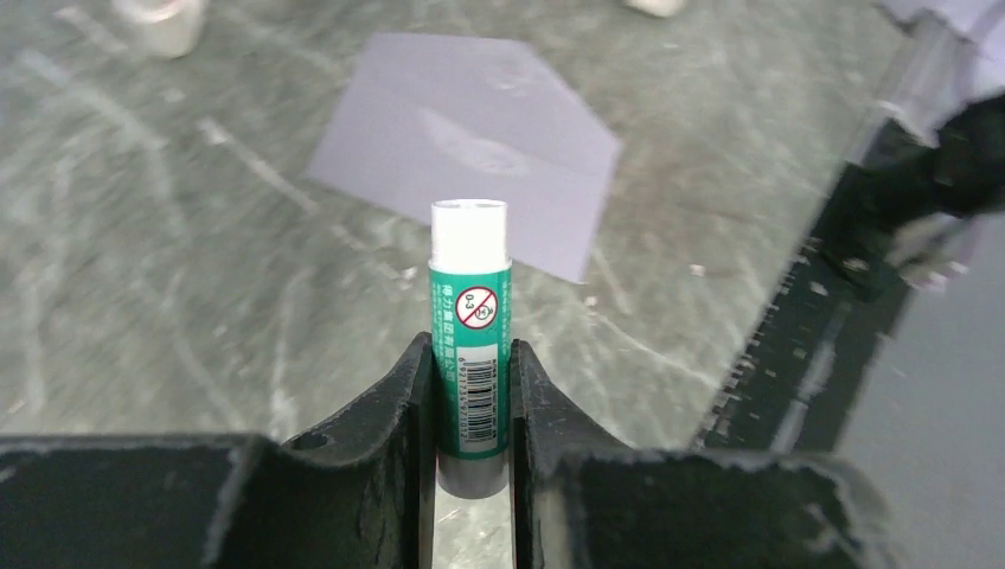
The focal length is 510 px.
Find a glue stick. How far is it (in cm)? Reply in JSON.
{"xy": [469, 263], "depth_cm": 11.3}
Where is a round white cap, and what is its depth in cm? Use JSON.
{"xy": [469, 219], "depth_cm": 11.2}
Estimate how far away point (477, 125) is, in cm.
40.5
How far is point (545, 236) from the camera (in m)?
0.40
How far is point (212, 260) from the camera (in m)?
0.34
